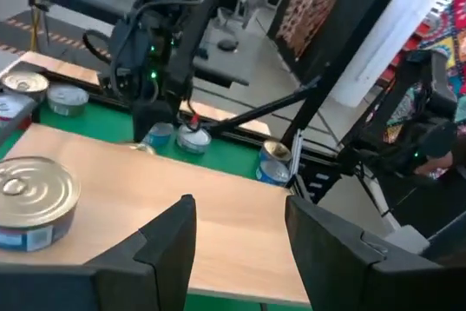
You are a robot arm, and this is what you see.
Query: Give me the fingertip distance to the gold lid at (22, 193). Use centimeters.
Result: About 23.2 cm.
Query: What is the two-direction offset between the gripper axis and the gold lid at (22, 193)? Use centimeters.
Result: Left by 18.5 cm, then down by 6.0 cm.
